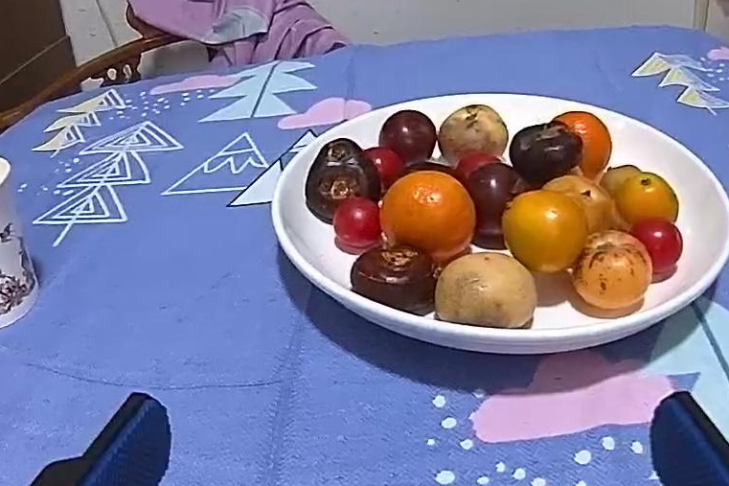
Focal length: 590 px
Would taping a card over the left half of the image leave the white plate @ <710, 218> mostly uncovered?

Yes.

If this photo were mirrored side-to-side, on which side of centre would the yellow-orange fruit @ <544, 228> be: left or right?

Left.

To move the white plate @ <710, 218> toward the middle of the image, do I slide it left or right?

Left.

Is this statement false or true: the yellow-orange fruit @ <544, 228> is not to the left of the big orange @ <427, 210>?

True.

